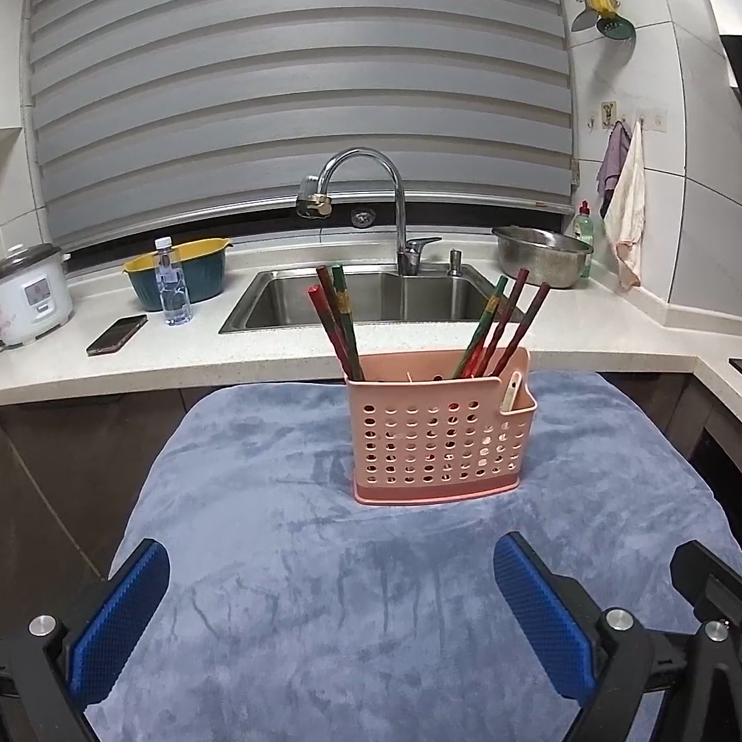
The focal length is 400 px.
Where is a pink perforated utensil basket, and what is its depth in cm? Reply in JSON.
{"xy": [430, 440], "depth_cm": 36.4}
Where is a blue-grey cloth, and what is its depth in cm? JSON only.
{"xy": [332, 652], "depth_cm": 28.2}
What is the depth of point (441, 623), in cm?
29.1
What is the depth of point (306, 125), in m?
0.870
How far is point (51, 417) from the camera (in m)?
0.683
